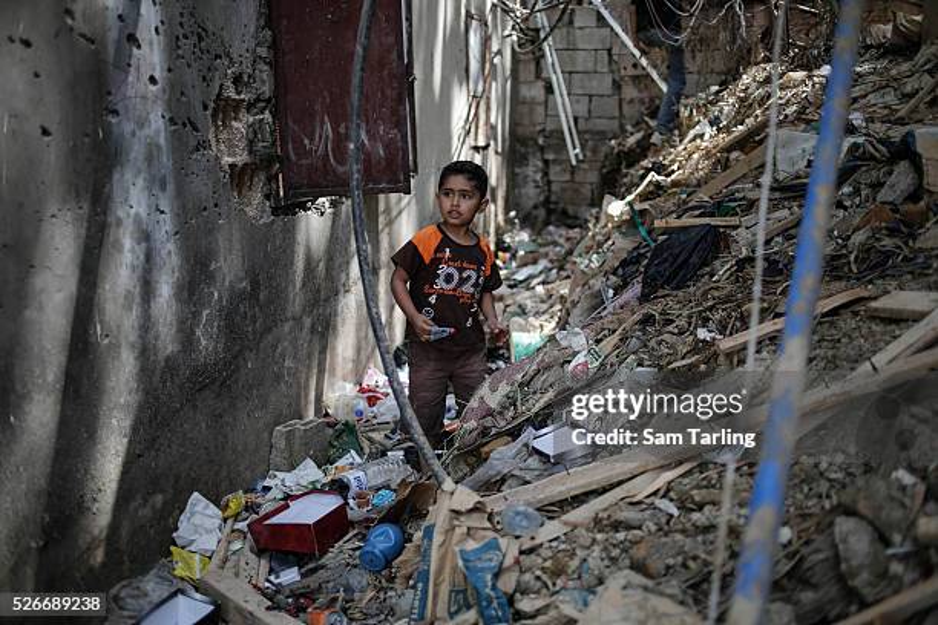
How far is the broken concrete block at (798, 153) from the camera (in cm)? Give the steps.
Opposite edges: (782, 128), (782, 179)
Actual size ~ 33.3 cm
Apparent size = 179 - 128 = 51 px
Focal length ~ 790 px
Depth = focal length * actual size / apparent size = 790 * 33.3 / 51 = 515.8 cm
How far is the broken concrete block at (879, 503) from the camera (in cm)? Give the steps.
Opposite edges: (847, 486), (908, 533)
Actual size ~ 20.4 cm
Apparent size = sqrt((908 - 847)**2 + (533 - 486)**2) = 77 px
Depth = focal length * actual size / apparent size = 790 * 20.4 / 77 = 209.3 cm
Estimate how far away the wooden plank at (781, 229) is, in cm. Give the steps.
Opposite edges: (765, 235), (801, 217)
Actual size ~ 21.7 cm
Apparent size = sqrt((801 - 765)**2 + (235 - 217)**2) = 40 px
Depth = focal length * actual size / apparent size = 790 * 21.7 / 40 = 428.6 cm
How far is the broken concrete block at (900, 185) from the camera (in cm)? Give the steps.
Opposite edges: (909, 160), (882, 203)
Actual size ~ 24.3 cm
Apparent size = sqrt((909 - 882)**2 + (203 - 160)**2) = 51 px
Depth = focal length * actual size / apparent size = 790 * 24.3 / 51 = 376.4 cm
